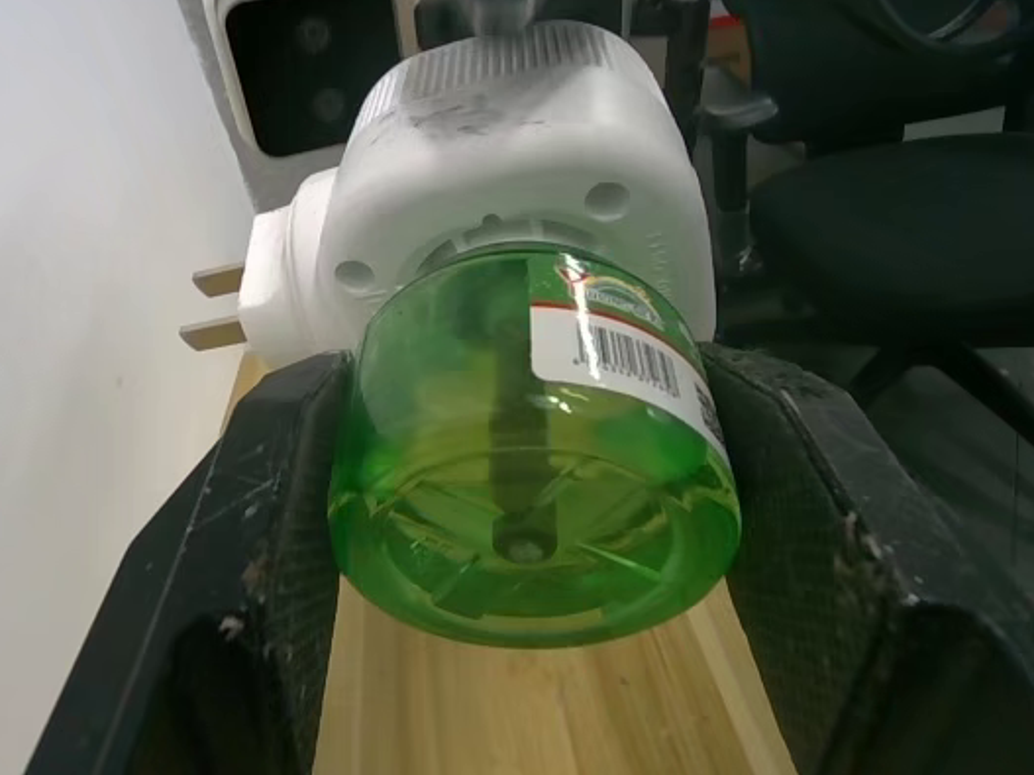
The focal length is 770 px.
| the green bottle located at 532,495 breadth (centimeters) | 3.9 |
